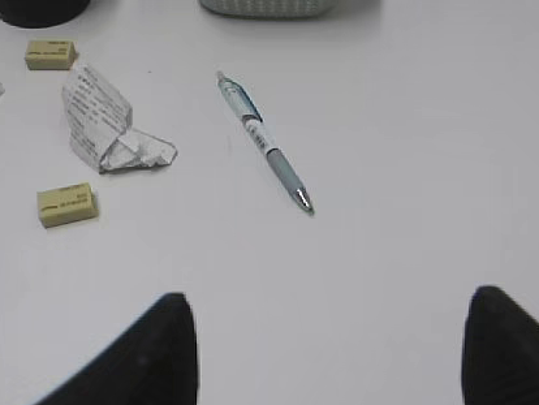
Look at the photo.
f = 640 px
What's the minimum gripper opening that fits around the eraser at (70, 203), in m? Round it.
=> approx. 0.02 m
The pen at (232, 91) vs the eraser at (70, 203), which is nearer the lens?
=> the eraser
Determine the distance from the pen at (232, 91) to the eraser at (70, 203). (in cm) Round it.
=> approx. 14 cm
